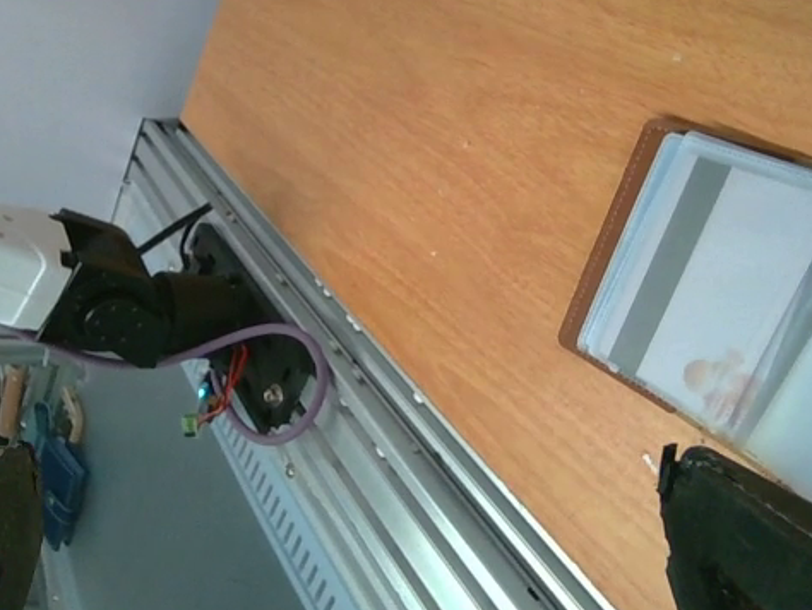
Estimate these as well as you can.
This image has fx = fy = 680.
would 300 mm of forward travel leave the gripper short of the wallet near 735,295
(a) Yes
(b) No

b

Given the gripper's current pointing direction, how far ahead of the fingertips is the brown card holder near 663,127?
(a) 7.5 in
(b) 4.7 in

a

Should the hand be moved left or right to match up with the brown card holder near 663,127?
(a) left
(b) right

b

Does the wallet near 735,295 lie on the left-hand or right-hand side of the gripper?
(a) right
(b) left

a

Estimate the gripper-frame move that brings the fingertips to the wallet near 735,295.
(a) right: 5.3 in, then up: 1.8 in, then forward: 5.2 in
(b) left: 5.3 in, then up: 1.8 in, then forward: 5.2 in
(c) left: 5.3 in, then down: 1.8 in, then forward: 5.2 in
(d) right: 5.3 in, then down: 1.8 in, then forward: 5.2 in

d

